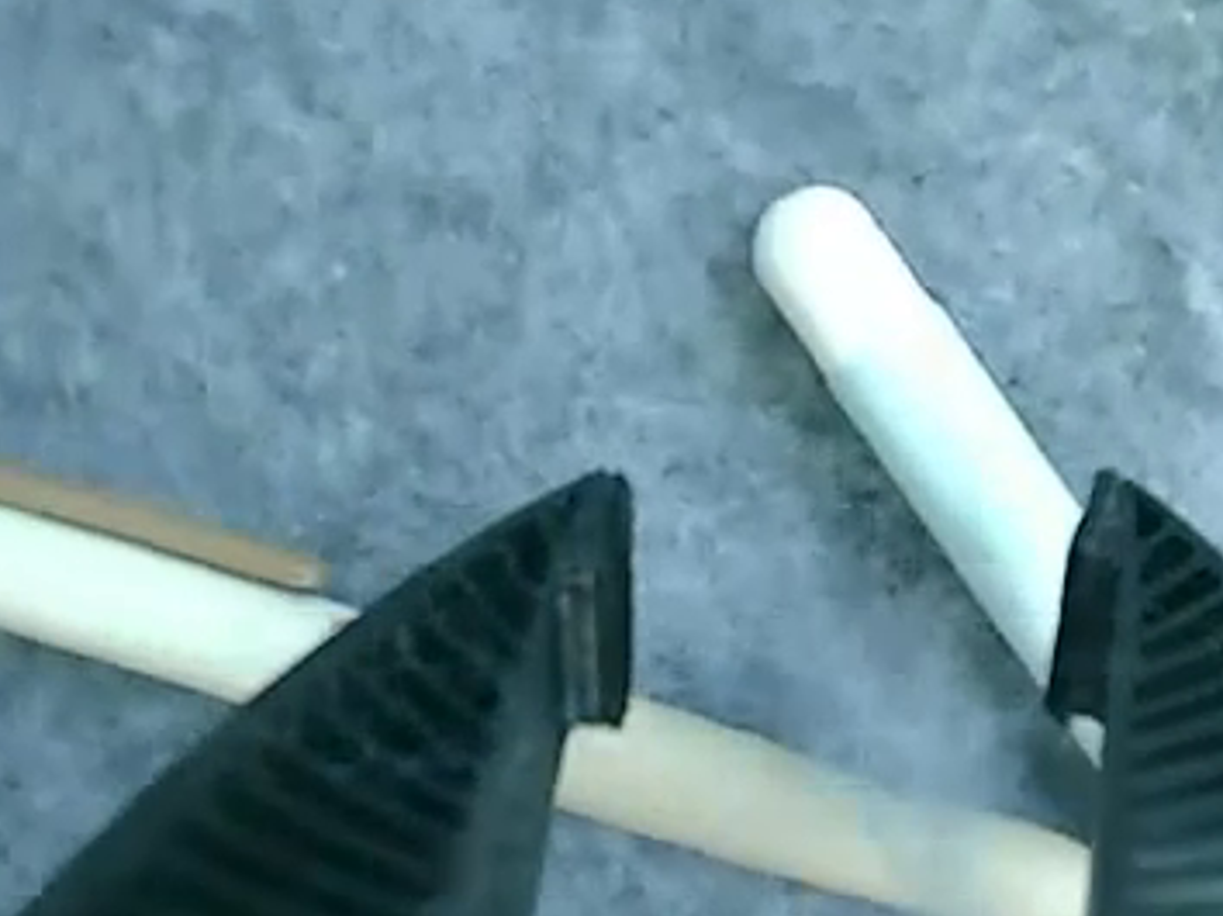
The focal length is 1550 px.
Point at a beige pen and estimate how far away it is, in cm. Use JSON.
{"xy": [122, 589], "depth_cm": 13.3}
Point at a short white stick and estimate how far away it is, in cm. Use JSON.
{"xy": [931, 413], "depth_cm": 13.3}
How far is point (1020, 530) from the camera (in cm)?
13.5
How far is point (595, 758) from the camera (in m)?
0.137
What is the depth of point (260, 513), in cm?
14.1
